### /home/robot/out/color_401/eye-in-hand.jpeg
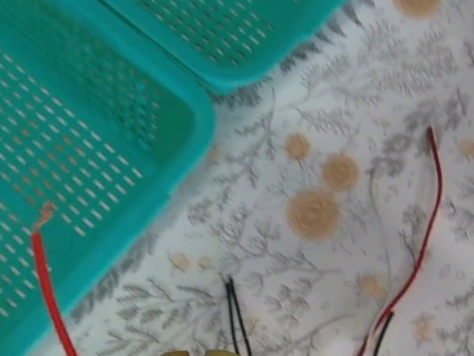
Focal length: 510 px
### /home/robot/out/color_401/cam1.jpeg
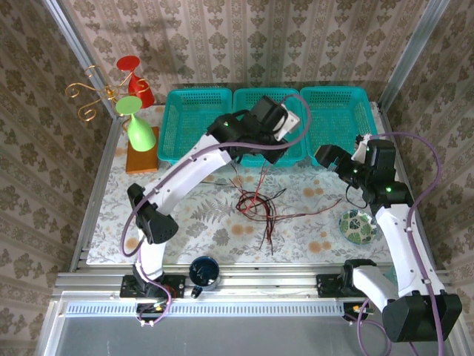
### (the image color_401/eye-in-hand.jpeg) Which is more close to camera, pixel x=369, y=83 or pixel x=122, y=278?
pixel x=122, y=278

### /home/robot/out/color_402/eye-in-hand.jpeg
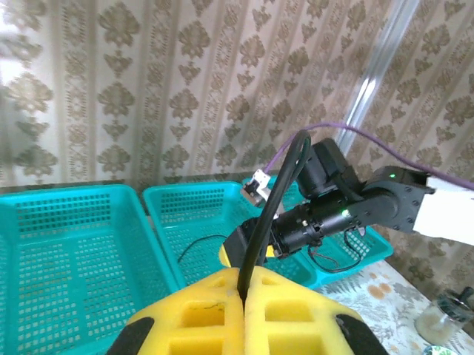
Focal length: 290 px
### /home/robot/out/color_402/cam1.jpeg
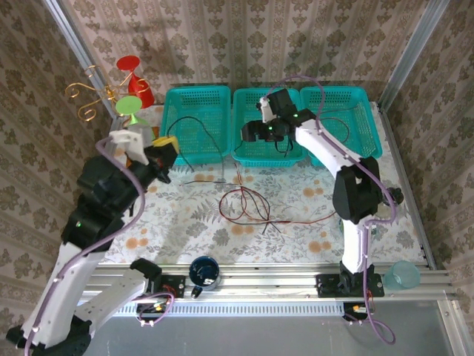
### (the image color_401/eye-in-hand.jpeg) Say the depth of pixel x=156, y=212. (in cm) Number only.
28

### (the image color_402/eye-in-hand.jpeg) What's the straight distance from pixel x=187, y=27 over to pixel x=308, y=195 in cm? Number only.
41

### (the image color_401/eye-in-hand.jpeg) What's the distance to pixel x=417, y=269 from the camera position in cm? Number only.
38

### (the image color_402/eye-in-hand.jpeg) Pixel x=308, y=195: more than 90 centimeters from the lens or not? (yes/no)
no

